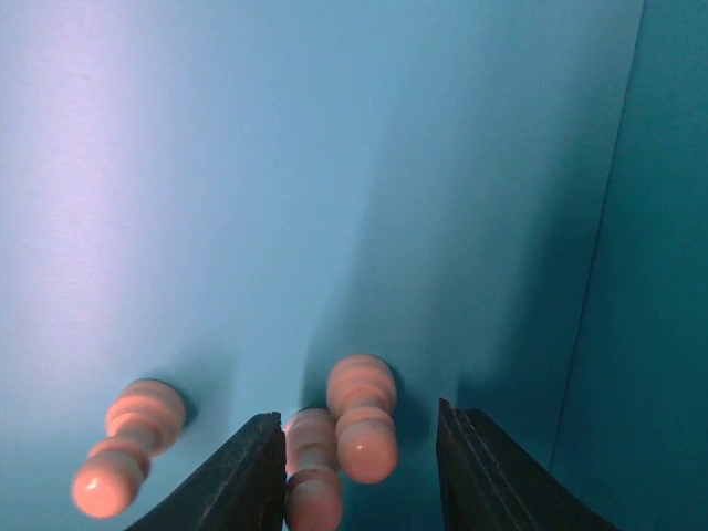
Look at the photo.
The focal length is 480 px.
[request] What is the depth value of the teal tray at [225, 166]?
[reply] 9.4cm, roughly.
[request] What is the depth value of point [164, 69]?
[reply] 8.8cm, roughly.
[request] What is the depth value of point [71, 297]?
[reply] 10.0cm, roughly.
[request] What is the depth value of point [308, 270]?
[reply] 10.1cm, roughly.
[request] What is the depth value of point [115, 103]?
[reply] 8.9cm, roughly.
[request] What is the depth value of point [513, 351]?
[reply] 11.0cm, roughly.
